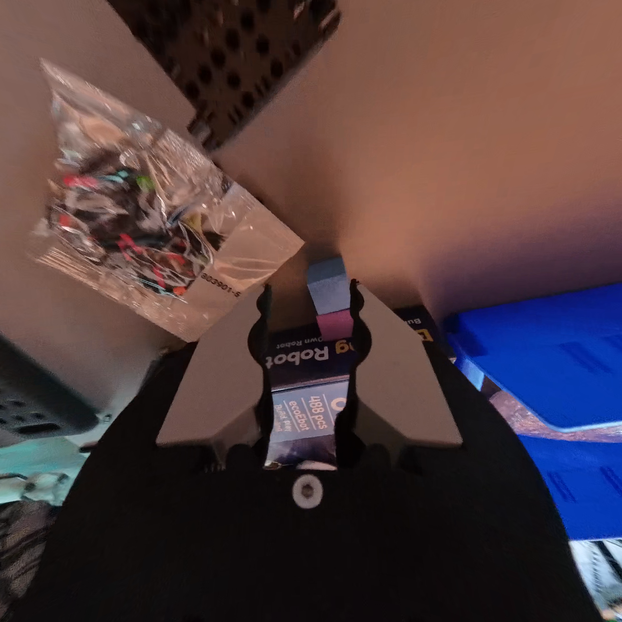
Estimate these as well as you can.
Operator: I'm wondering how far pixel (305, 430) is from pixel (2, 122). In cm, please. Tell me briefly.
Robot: About 24.9 centimetres.
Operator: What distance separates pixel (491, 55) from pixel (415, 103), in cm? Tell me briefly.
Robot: About 3.5 centimetres, straight-line.
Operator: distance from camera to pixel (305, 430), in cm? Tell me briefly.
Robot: 19.9 centimetres.
